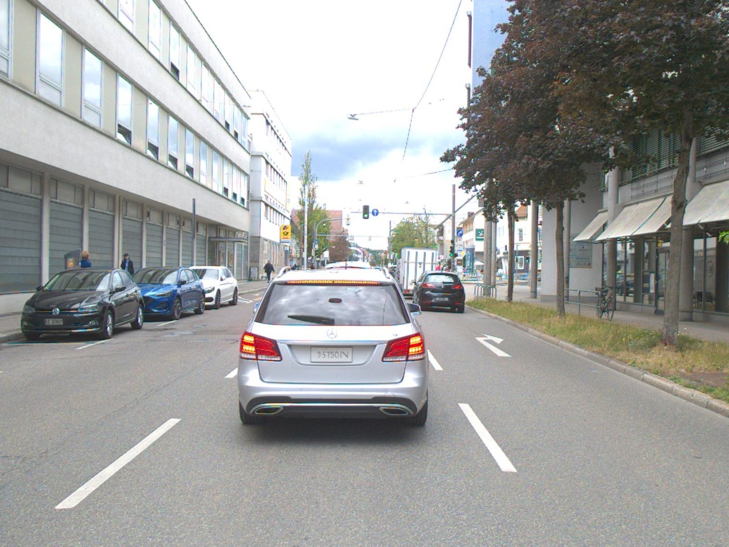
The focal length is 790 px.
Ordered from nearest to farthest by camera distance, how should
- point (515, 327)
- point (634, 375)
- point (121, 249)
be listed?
point (634, 375), point (515, 327), point (121, 249)

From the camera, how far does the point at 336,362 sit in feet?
22.4

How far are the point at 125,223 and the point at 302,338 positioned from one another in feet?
86.9

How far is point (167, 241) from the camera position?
125 feet

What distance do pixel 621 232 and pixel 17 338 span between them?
68.5ft

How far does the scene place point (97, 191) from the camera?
28.3m

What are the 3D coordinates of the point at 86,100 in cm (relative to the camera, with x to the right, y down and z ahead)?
(-877, -522, 2486)

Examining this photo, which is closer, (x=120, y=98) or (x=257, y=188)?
(x=120, y=98)

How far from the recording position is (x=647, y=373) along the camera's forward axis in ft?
38.7

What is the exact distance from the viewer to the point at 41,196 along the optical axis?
924 inches

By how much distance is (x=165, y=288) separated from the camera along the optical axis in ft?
72.2

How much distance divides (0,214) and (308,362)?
1690 cm

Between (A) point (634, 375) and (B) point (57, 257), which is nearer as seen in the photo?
(A) point (634, 375)

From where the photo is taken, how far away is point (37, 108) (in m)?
20.8

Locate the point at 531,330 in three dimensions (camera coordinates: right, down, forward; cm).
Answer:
(424, 137, 1991)

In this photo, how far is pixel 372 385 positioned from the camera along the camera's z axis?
22.2 ft

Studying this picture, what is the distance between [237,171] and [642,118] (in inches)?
1452

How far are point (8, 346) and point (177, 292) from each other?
6.68 metres

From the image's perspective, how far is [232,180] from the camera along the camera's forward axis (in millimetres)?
51874

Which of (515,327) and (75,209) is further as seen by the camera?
(75,209)

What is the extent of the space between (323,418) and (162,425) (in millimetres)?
1948

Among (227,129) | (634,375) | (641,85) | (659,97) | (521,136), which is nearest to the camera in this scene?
(634,375)

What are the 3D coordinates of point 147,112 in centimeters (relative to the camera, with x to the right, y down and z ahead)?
(-874, -615, 3163)
